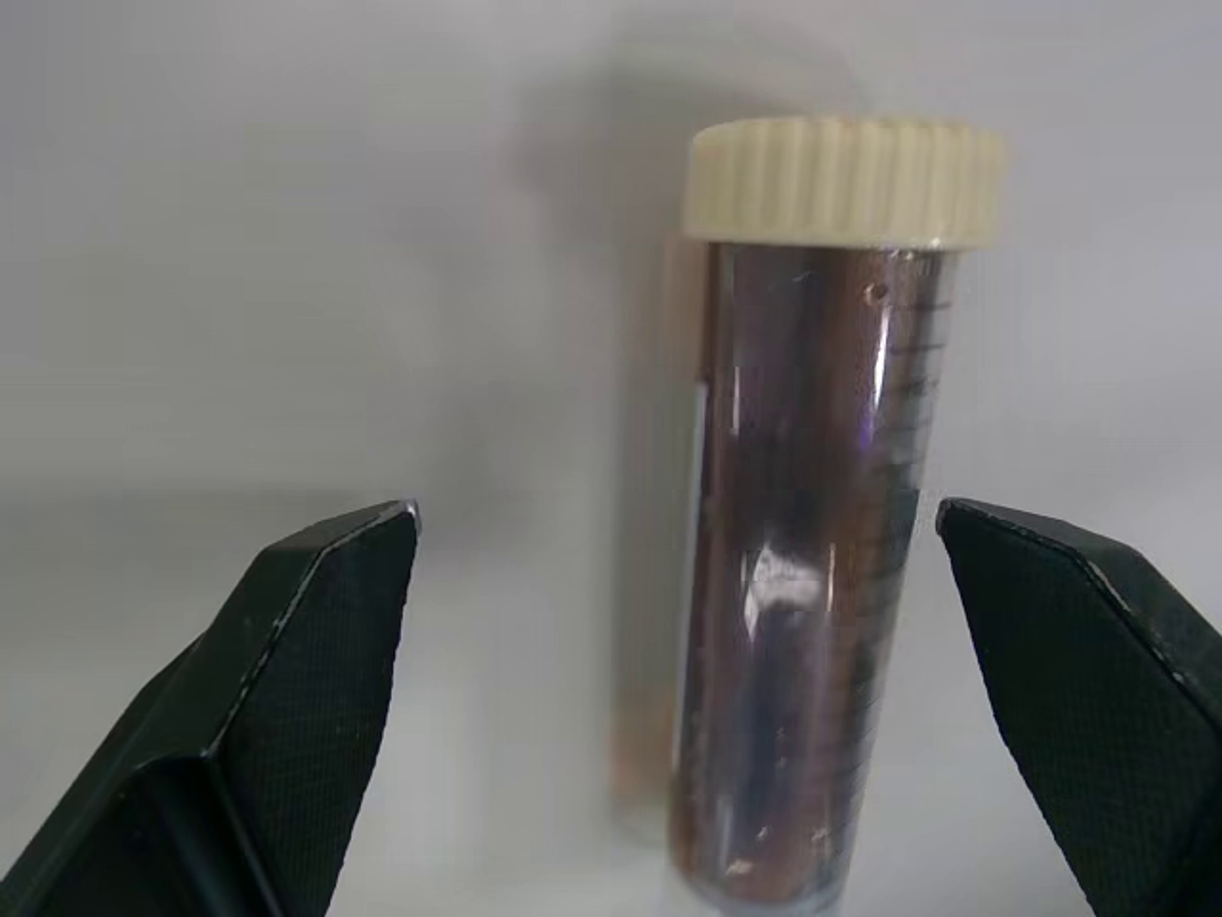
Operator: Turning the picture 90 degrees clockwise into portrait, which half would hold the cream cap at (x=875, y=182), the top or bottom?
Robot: bottom
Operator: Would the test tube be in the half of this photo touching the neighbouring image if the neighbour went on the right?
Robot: yes
